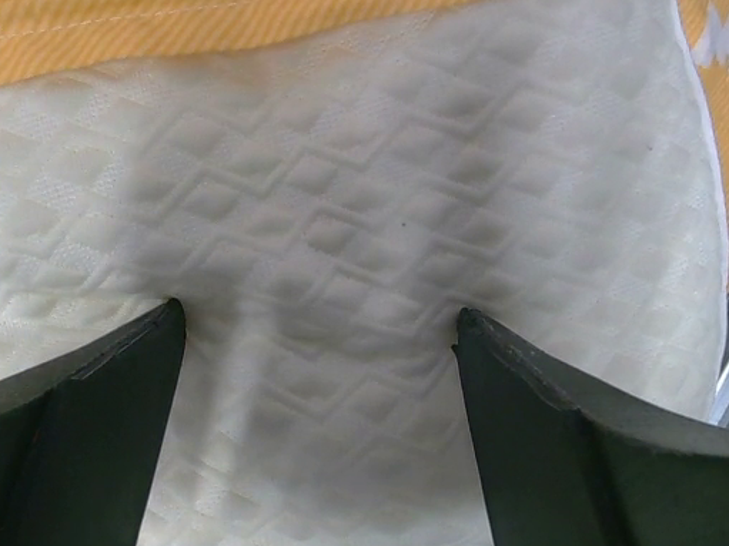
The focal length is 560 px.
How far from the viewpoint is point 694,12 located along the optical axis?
0.157 meters

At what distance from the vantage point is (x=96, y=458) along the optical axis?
0.098m

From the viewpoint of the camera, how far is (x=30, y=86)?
0.123 m

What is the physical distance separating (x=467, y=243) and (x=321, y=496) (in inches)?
3.07

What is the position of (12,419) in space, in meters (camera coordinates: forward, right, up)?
(0.073, -0.047, -0.020)

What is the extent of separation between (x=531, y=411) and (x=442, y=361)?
0.057 meters

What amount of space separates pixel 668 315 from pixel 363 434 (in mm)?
91

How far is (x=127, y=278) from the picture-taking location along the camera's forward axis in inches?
5.29

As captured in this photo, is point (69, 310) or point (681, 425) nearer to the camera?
point (681, 425)

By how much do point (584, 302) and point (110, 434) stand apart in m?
0.119

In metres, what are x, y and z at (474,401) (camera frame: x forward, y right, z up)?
(0.133, 0.026, -0.030)

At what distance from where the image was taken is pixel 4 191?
12.5cm

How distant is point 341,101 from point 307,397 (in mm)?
75

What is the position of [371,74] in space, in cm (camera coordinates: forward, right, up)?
(13.2, 0.2, 4.8)

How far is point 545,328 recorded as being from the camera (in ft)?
0.495

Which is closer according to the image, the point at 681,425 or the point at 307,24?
the point at 681,425

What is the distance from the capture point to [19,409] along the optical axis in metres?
0.076

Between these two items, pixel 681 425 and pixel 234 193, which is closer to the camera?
pixel 681 425

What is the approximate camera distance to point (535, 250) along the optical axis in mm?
145

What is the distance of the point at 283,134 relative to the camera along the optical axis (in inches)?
5.16

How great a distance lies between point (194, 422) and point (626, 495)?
0.367 feet
